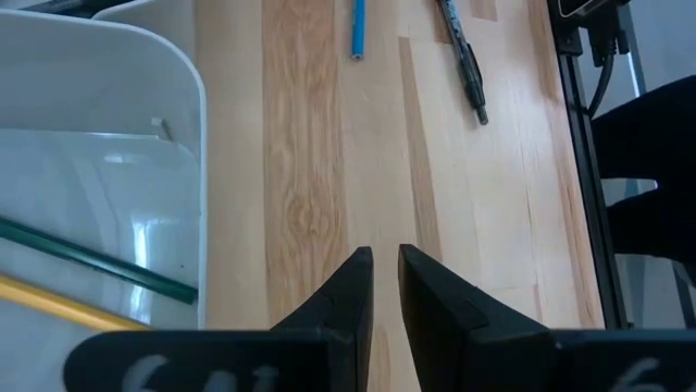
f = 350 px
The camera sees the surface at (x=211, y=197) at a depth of 0.185 metres.
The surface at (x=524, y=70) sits 0.270 metres from the camera.
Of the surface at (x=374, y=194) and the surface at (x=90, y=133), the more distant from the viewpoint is the surface at (x=374, y=194).
